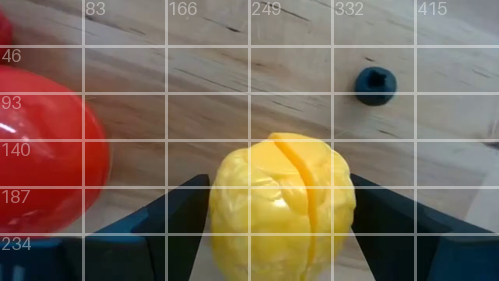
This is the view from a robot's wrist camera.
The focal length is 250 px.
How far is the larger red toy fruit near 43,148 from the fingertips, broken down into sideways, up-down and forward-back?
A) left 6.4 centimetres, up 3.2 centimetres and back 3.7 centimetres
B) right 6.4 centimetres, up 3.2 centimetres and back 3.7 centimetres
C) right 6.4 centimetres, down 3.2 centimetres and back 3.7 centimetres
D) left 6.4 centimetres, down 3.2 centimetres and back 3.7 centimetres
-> A
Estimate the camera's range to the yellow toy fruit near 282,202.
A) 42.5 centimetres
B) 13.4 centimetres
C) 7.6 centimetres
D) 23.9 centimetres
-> C
